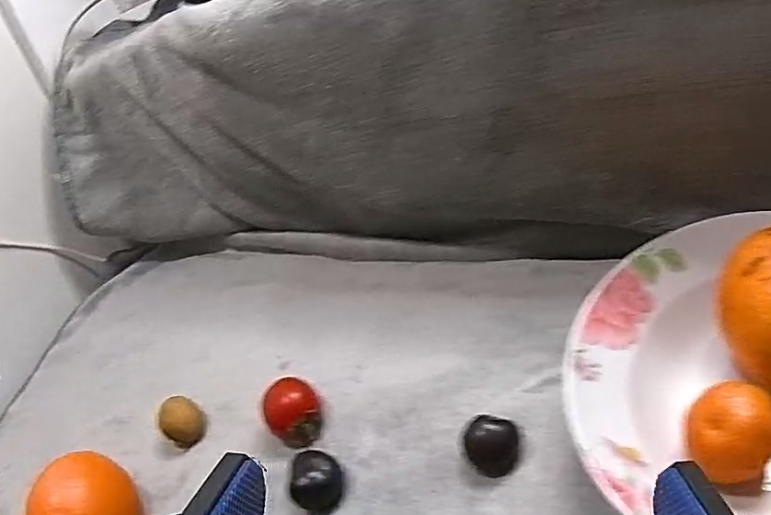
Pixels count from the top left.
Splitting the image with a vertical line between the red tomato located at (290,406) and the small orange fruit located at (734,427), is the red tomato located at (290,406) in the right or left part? left
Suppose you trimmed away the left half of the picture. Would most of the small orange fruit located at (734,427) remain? yes
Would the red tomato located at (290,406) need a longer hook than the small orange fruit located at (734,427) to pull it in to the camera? yes
